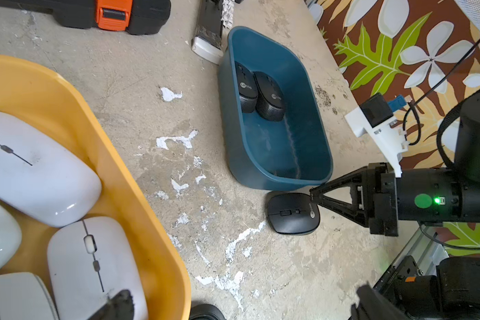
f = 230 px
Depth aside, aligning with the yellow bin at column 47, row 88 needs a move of 0.17m left and 0.06m up.
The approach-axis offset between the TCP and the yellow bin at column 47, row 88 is 0.14m.
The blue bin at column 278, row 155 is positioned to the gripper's right.
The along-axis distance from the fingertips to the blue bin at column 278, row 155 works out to 0.30m.
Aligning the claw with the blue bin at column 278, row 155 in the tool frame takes 0.05m right and 0.07m down.
